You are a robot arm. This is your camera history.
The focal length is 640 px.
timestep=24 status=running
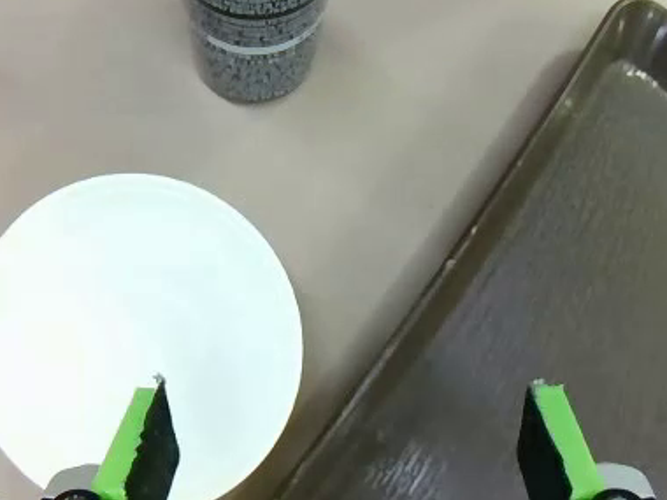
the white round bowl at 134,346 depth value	20 cm
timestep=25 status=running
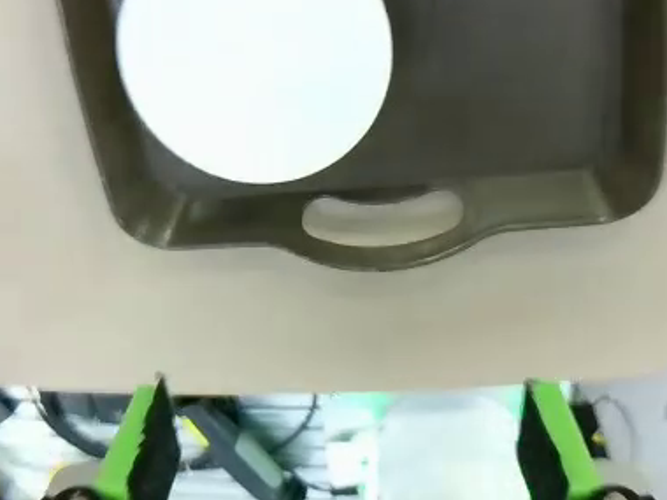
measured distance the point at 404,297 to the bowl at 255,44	18 cm
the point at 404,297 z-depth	37 cm
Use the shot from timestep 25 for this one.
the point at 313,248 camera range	33 cm
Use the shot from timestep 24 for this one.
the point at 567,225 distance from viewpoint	26 cm
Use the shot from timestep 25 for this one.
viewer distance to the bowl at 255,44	25 cm
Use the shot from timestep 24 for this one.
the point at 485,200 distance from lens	26 cm
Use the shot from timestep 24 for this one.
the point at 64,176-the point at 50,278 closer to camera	the point at 50,278
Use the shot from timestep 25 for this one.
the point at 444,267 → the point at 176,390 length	21 cm
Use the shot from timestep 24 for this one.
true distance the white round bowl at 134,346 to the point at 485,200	15 cm
